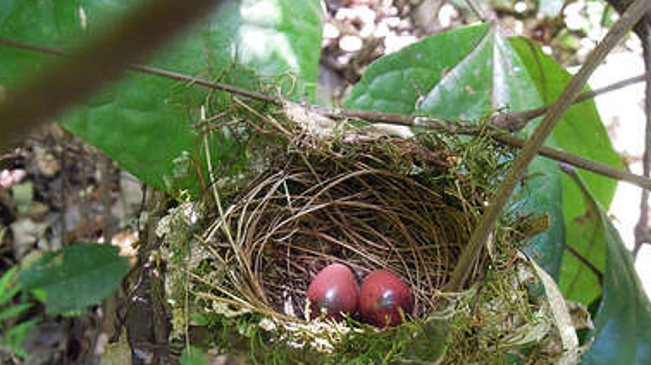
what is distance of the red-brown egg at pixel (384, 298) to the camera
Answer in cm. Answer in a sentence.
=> The camera depth at the red-brown egg at pixel (384, 298) is 40.7cm.
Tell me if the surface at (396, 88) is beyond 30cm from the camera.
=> Yes.
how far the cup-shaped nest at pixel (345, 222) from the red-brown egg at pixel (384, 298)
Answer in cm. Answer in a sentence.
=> In the real scene, the cup-shaped nest at pixel (345, 222) and the red-brown egg at pixel (384, 298) are separated by 4.7cm, point to point.
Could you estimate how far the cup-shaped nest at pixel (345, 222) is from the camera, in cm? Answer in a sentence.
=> The cup-shaped nest at pixel (345, 222) has a depth from the camera of 43.7cm.
